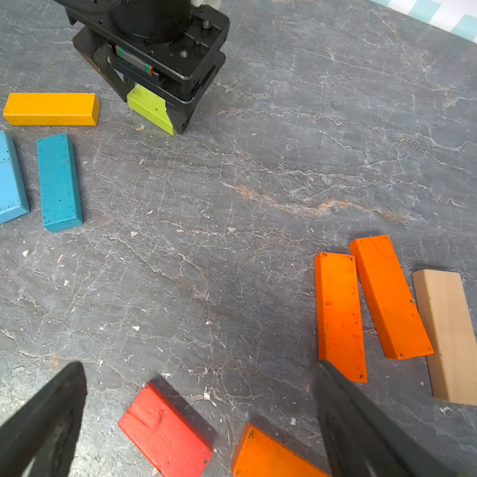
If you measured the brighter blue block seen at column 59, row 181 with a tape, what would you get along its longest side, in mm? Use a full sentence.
Along its longest axis, the brighter blue block seen at column 59, row 181 measures 92 mm.
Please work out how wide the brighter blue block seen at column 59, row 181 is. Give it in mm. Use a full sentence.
A grasp on the brighter blue block seen at column 59, row 181 requires a jaw opening of about 34 mm.
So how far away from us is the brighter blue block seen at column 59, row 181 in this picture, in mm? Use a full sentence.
The brighter blue block seen at column 59, row 181 has a depth from the camera of 246 mm.
